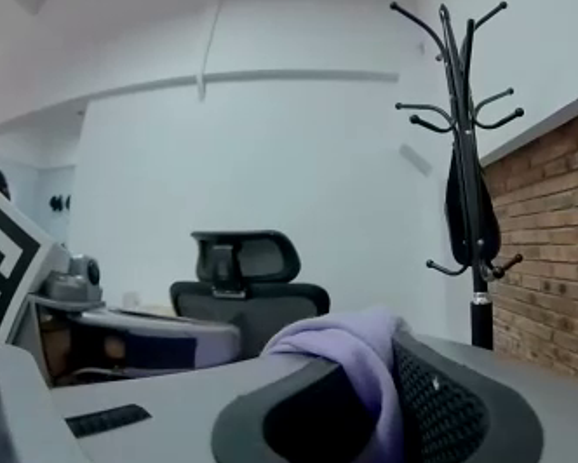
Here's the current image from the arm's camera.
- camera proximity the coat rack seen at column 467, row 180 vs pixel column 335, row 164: coat rack seen at column 467, row 180
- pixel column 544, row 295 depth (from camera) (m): 0.61
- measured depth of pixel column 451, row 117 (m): 0.47
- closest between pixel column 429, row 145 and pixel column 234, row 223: pixel column 429, row 145
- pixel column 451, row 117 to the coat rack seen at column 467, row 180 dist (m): 0.15
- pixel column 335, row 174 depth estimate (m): 1.40
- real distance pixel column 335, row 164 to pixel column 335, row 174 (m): 0.06
